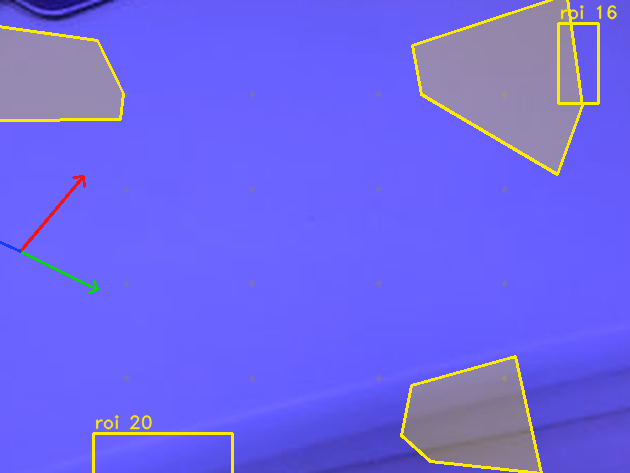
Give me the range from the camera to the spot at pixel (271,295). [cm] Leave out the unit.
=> 24.6
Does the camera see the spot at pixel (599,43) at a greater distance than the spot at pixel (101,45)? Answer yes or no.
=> Yes.
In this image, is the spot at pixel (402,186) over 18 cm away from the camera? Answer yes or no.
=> Yes.
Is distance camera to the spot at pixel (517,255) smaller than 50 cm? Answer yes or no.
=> Yes.
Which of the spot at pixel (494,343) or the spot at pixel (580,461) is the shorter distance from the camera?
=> spot at pixel (494,343)
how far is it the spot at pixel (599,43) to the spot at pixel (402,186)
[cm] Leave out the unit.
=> 13.5
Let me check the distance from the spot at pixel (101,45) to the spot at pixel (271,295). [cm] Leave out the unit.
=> 13.1
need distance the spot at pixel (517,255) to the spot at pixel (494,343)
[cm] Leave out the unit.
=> 3.7
